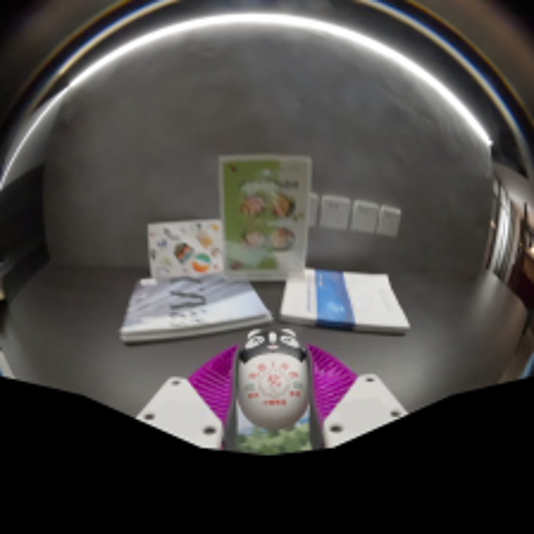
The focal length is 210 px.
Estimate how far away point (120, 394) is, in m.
0.206
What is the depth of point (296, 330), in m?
0.400
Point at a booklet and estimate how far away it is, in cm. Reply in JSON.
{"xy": [263, 199], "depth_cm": 47.1}
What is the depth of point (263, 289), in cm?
53.1
